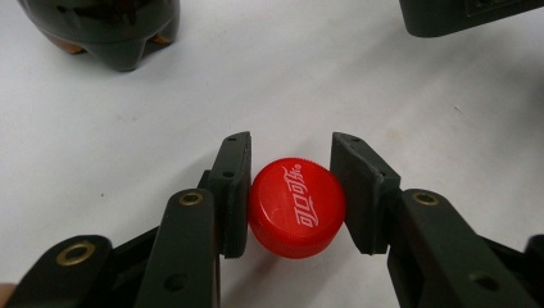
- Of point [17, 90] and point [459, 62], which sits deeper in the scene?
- Point [459, 62].
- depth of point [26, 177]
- 10.4 centimetres.
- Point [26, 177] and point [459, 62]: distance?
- 22.9 centimetres.
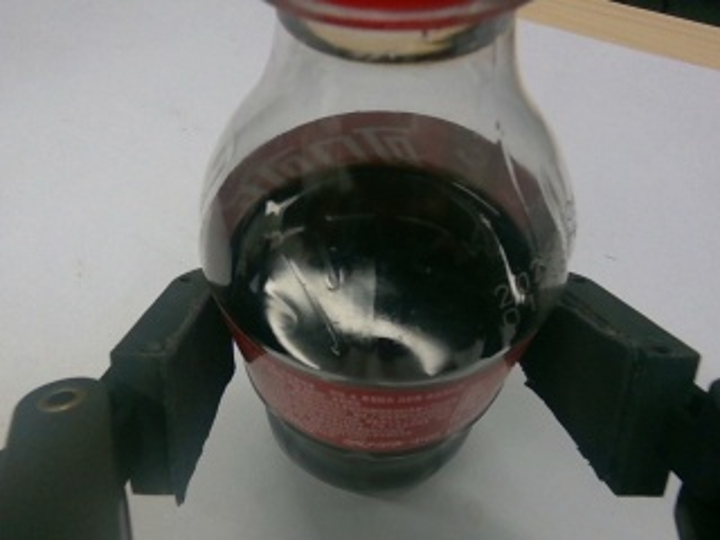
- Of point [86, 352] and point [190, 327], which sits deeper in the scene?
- Point [86, 352].
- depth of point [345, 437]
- 8.4 centimetres.
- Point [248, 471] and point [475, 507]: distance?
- 7.0 centimetres.
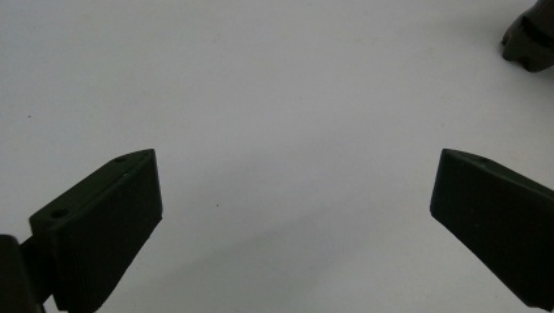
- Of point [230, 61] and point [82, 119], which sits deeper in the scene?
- Point [230, 61].
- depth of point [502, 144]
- 24.3 centimetres.
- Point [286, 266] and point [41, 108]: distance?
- 21.4 centimetres.
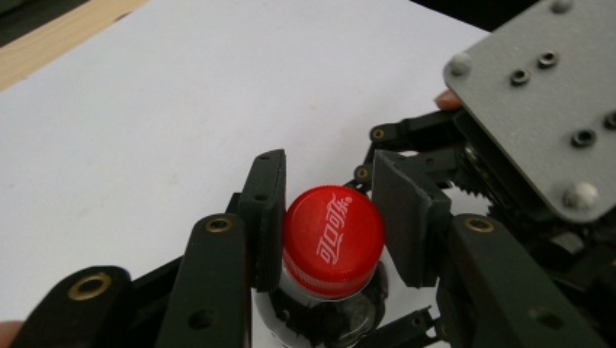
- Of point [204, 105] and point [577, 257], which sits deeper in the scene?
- Point [204, 105].
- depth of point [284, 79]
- 34.4 centimetres.
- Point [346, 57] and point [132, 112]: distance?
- 23.7 centimetres.
